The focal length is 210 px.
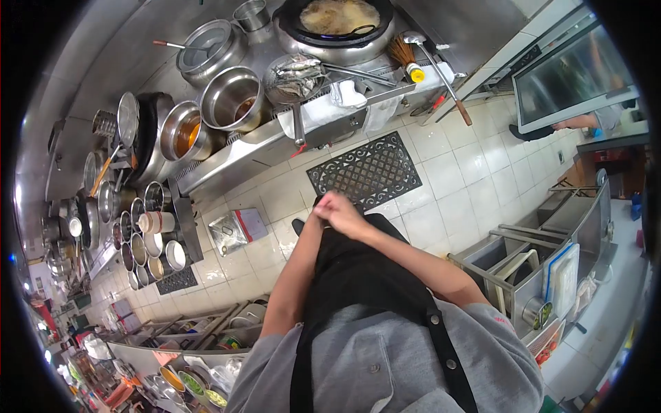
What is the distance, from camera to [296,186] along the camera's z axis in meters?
1.525

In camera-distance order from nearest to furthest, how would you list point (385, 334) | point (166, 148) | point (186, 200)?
1. point (385, 334)
2. point (166, 148)
3. point (186, 200)

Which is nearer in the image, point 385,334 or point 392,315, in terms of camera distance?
point 385,334

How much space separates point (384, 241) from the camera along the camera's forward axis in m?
0.447

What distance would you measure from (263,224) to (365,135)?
996mm

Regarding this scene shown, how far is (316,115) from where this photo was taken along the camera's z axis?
0.705 metres

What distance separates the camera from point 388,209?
150.2 cm

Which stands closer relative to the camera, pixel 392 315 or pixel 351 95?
pixel 392 315

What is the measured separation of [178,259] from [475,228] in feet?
6.520

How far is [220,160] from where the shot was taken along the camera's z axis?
0.741 meters

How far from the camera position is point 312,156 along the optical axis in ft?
4.911

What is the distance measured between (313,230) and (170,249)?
2.129ft

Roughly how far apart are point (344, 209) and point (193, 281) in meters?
1.968

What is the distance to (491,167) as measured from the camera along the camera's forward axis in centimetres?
146.5

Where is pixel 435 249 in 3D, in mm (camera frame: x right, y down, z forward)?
(777, 296, 1502)

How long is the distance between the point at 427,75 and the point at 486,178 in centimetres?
123.7

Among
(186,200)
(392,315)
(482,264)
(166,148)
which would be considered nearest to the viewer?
(392,315)

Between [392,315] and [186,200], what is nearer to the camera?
[392,315]

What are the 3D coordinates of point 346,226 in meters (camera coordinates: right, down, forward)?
(0.024, 0.032, 0.475)

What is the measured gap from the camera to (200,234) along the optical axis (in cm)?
160.3

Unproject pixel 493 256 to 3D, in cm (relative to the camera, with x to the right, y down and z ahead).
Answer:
(117.4, 33.0, 123.7)

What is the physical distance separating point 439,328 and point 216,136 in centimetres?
88.5

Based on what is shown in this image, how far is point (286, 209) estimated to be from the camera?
1.541m
